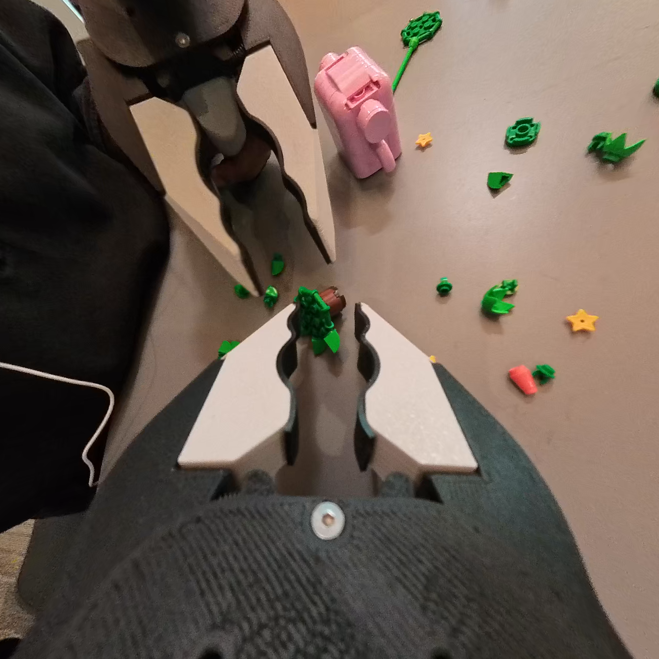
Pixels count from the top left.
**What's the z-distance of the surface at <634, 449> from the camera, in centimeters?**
Roughly 10.2 cm from the viewpoint.

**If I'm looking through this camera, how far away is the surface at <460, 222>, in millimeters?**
Roughly 155 mm.

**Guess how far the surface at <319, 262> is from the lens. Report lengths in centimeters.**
Somewhere near 18.4 cm.

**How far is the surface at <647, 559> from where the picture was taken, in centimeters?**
9.3 cm from the camera.

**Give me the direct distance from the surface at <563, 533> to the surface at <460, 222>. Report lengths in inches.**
Straight line: 5.7 in.

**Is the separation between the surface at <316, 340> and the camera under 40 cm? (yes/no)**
yes

